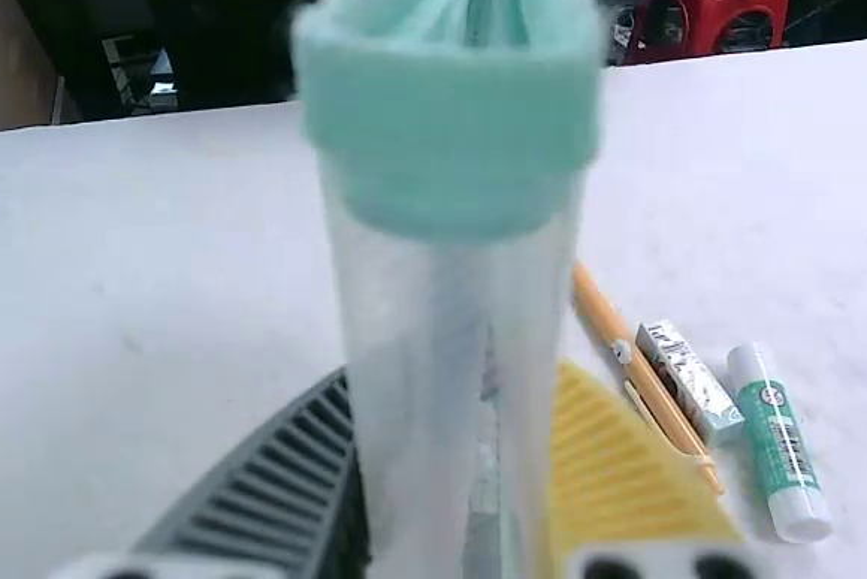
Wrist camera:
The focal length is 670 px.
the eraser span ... 2 inches
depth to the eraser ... 11 inches
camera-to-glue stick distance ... 10 inches
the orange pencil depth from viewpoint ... 12 inches
